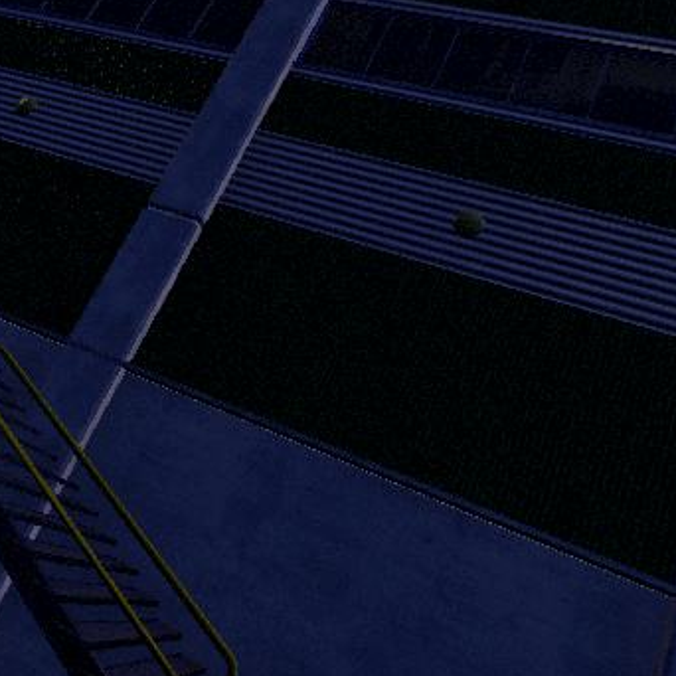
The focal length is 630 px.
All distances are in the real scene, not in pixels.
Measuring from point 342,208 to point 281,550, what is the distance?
4.92 meters

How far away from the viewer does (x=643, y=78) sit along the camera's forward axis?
1027 cm

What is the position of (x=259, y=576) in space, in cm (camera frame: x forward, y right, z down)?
(753, -98, 285)

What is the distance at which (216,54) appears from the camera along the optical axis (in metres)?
10.9

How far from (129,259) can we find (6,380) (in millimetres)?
2535

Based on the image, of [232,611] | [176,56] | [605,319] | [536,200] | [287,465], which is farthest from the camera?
[176,56]

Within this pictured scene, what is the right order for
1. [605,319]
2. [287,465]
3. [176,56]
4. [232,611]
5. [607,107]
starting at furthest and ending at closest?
[176,56]
[607,107]
[605,319]
[287,465]
[232,611]

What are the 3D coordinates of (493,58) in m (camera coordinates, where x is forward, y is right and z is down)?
(10.62, 2.38, -4.48)

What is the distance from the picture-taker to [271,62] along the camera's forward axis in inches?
412

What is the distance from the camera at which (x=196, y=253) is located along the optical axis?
9.34 metres

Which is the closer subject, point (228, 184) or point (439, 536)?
point (439, 536)

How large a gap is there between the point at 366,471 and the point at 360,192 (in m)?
4.15

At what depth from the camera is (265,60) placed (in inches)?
414

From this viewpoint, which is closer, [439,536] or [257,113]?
[439,536]

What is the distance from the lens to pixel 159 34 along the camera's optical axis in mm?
11215

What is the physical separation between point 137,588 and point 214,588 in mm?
975

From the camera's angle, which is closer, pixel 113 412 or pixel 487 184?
pixel 113 412

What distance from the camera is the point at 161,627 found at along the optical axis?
702 centimetres

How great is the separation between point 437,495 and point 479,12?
7954 mm

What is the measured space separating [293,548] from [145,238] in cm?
497

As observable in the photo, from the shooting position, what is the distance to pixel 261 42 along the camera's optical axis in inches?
420

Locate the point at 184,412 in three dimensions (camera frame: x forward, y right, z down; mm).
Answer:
(8368, -2114, 1006)

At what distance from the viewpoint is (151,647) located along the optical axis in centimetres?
486
